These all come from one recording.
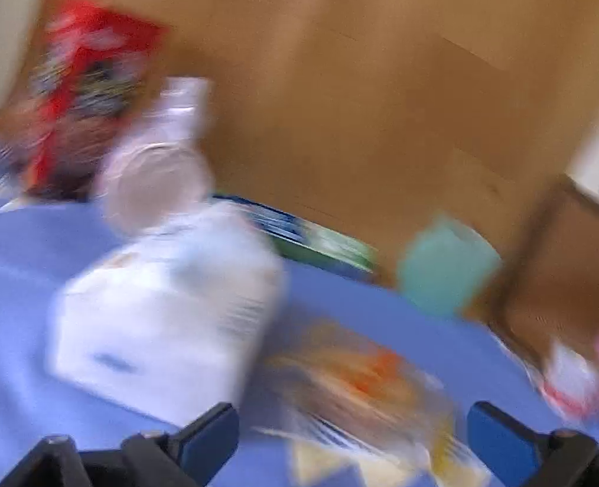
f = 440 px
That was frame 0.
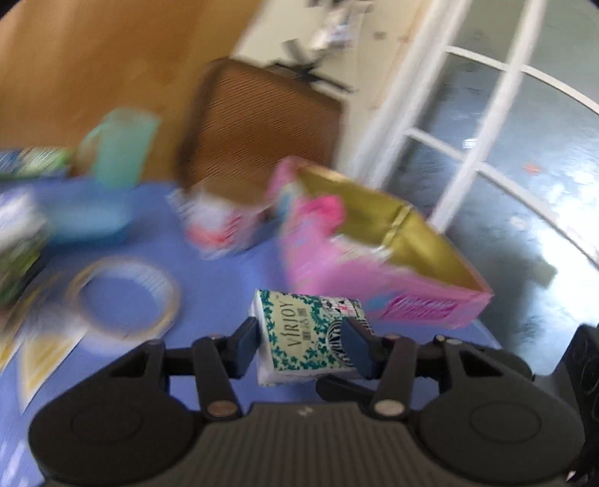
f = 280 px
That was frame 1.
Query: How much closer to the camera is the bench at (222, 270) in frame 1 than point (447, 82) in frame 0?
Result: 21.4 centimeters
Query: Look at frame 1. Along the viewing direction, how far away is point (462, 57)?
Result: 50.0 centimeters
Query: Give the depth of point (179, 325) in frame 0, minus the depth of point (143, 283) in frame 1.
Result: -4.4 centimeters
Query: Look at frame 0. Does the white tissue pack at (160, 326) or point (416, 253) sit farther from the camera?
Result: point (416, 253)
